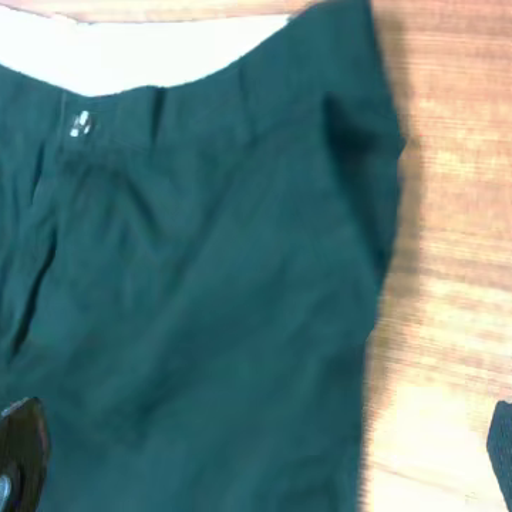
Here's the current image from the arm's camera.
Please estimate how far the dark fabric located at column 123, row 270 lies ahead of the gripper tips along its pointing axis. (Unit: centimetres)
It's 18.0cm.

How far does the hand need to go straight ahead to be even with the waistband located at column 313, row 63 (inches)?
Something like 8.2in.

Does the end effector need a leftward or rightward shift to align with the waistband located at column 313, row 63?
That's right.

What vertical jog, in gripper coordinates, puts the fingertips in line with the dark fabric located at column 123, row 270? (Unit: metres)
The gripper should go 0.055m down.

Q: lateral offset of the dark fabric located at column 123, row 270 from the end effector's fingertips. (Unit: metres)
My estimate is 0.097m to the left.

